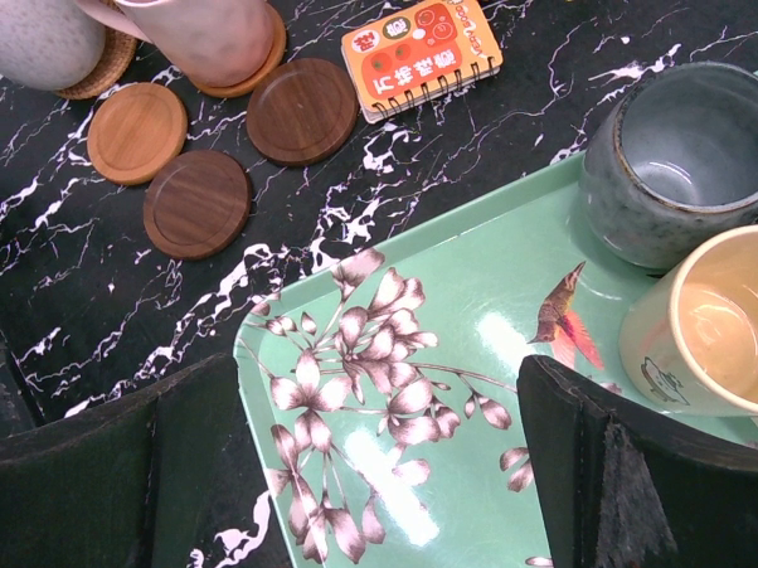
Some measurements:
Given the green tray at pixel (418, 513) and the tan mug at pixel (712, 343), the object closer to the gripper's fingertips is the green tray.
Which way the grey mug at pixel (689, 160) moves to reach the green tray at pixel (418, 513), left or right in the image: left.
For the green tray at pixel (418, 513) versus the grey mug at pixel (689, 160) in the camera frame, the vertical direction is down.
